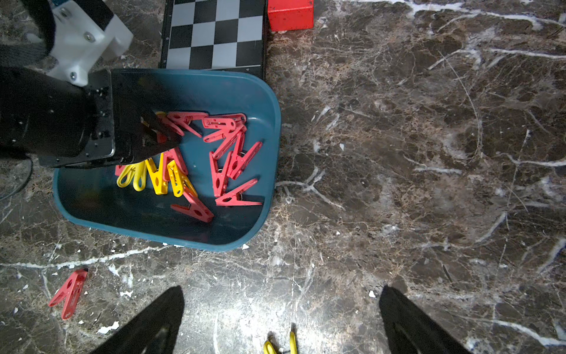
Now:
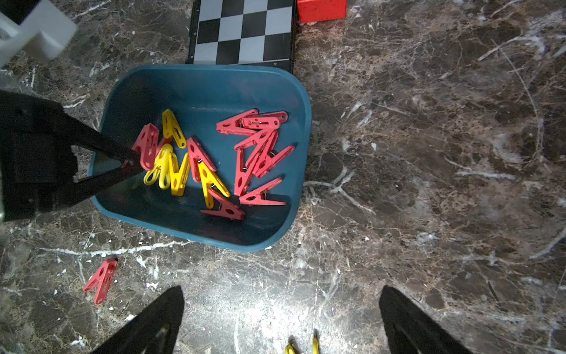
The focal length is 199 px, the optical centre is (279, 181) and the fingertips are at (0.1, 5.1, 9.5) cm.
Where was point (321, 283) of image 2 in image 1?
[297, 278]
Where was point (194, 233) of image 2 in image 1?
[169, 236]
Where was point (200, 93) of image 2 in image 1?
[174, 97]
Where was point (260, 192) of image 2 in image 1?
[236, 193]
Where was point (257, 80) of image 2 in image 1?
[229, 85]
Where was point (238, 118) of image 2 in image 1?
[213, 121]
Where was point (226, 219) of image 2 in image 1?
[199, 220]
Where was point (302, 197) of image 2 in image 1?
[277, 197]
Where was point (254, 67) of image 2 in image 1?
[225, 73]
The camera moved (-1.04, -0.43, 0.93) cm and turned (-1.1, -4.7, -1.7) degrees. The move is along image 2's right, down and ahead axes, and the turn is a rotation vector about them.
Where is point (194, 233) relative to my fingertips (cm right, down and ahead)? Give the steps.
Match in image 1: (169, 236)
Lens distortion: small
With the camera's turn undone = (169, 236) rotated by (1.1, 4.7, 1.7) degrees = (188, 227)
Disparity in x = 188 - 194 = -6 px, too small to triangulate
Depth by eye: about 19.1 cm
Right of the camera: about -8.2 cm
Down from the camera: about 4.6 cm
From the fingertips = (right, down, depth) - fingertips = (-8.2, 4.6, 19.1) - (0.1, 5.1, 9.5) = (-8.3, -0.5, 9.6) cm
If I closed now, would that point be between the fingertips? no
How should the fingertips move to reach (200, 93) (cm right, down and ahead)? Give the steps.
Match in image 1: (174, 97)
Lens distortion: small
With the camera's turn undone = (174, 97) rotated by (1.1, 4.7, 1.7) degrees = (196, 93)
Disparity in x = 196 - 200 = -4 px, too small to triangulate
Depth by eye: about 25.8 cm
Right of the camera: about -10.3 cm
Down from the camera: about -10.7 cm
From the fingertips = (right, down, depth) - fingertips = (-10.3, -10.7, 25.8) - (0.1, 5.1, 9.5) = (-10.4, -15.8, 16.3) cm
If I closed now, would that point be between the fingertips? no
